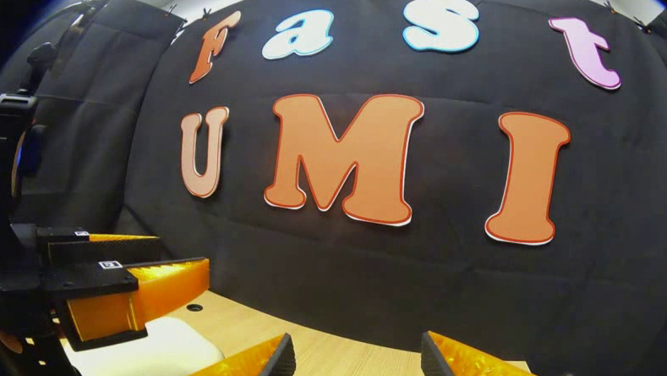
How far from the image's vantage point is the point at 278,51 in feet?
2.259

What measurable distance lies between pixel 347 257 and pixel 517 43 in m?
0.703

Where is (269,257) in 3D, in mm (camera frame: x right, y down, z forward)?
(-174, 207, 688)

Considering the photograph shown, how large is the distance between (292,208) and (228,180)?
0.239 m

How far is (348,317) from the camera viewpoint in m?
0.605

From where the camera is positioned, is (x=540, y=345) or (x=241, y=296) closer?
(x=540, y=345)

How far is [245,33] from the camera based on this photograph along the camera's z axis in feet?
2.502

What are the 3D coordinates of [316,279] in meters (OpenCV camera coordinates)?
(-0.044, 0.251, 0.630)

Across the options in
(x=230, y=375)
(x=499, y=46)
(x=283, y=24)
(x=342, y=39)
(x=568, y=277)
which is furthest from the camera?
(x=283, y=24)

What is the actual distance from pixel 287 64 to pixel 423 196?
52.7 cm

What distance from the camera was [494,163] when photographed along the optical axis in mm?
461

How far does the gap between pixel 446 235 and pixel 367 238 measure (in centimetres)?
16.9

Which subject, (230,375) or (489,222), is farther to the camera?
(489,222)

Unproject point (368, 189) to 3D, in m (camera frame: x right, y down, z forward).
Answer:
(0.072, 0.002, 0.560)

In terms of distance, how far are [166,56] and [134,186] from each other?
719 mm

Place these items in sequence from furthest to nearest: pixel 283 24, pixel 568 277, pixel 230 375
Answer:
pixel 283 24 → pixel 568 277 → pixel 230 375

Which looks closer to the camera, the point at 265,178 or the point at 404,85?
the point at 404,85

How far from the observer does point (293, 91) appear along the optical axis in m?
0.650

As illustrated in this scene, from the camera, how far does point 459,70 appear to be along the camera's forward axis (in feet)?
1.599

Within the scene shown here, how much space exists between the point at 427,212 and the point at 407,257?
118mm

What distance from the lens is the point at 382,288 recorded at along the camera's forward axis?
562 mm

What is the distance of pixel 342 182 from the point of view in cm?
58.2

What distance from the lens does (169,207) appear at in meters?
0.873
